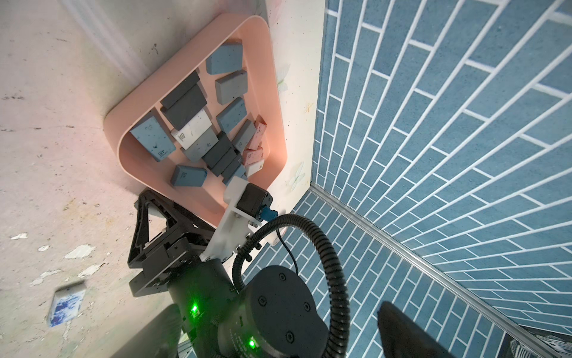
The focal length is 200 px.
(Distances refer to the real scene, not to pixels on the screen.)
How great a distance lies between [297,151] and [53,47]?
1.543 feet

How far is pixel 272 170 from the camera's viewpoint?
423 mm

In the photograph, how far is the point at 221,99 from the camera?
0.243 m

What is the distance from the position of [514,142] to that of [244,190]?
0.430 meters

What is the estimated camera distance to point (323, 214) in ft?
2.973

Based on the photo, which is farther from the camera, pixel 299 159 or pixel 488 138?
pixel 299 159

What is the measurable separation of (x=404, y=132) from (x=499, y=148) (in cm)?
14.8

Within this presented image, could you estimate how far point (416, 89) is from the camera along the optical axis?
356 mm

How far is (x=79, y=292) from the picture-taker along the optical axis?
0.233 m

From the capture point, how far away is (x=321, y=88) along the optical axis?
1.629ft

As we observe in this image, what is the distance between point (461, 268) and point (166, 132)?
89.7 centimetres

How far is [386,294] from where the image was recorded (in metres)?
0.774

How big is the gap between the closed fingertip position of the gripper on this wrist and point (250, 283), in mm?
42

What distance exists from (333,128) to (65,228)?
1.854 ft

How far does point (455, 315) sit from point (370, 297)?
0.302 metres

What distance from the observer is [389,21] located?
1.024ft

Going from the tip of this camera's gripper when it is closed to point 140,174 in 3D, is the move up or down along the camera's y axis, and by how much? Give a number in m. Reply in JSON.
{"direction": "up", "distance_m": 0.066}

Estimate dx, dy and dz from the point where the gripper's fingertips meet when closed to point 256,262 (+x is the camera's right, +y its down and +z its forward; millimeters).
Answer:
(-95, 228, 747)

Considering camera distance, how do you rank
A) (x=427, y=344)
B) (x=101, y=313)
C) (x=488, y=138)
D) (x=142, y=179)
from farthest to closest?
(x=488, y=138) → (x=101, y=313) → (x=142, y=179) → (x=427, y=344)

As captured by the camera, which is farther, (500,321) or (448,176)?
(500,321)

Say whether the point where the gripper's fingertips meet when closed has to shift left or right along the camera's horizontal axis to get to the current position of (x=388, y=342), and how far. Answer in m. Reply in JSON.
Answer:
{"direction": "right", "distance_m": 0.046}

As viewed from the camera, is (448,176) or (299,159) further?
(299,159)

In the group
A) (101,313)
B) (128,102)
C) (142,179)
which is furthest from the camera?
(101,313)

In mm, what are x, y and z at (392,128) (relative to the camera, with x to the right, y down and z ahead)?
(253, -132, 447)

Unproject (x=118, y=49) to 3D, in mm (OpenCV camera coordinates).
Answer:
(-124, -103, 154)

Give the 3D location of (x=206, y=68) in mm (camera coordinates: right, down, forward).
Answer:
(-79, -124, 216)

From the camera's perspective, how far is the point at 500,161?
34.8cm
